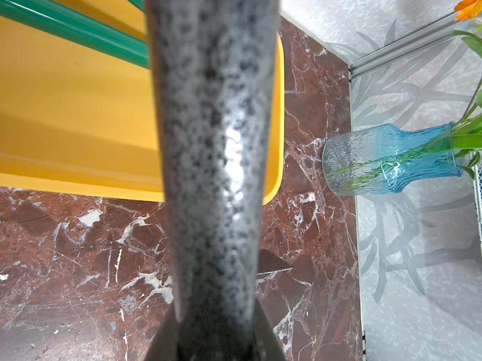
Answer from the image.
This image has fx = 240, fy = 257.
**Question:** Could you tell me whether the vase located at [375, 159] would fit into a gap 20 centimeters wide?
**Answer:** yes

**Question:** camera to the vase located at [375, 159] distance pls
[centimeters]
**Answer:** 42.5

